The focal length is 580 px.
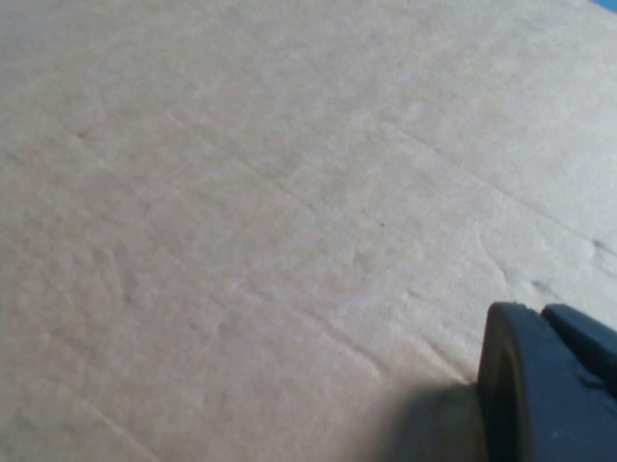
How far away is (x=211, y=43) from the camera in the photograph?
21.5 cm

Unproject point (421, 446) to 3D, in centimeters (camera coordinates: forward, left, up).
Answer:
(13.6, -2.8, -4.8)

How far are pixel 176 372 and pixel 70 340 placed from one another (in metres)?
0.025

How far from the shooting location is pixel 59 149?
0.169 m

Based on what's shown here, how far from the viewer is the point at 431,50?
24.1cm

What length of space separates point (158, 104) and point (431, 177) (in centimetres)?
9.2

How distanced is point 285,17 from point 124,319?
14.8 cm

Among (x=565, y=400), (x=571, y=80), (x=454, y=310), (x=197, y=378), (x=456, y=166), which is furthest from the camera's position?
(x=571, y=80)

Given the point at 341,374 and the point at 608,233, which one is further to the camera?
the point at 608,233

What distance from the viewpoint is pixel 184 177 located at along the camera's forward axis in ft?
0.565

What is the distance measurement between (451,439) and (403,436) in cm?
1.2

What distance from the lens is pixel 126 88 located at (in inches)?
7.50

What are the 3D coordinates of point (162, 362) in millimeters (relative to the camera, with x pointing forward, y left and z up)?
(135, 32, -29)

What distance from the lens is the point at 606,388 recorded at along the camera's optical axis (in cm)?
8.8

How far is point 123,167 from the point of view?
170 millimetres

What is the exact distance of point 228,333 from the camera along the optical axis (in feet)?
0.471

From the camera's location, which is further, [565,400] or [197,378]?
[197,378]

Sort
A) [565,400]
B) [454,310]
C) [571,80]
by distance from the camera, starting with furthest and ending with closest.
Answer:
1. [571,80]
2. [454,310]
3. [565,400]

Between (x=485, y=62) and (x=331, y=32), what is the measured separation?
0.066m

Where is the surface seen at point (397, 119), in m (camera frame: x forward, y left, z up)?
(0.210, -0.034, 0.043)

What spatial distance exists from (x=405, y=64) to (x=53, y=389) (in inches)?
6.85

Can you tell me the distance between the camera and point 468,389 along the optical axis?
148 mm

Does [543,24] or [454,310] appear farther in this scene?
[543,24]
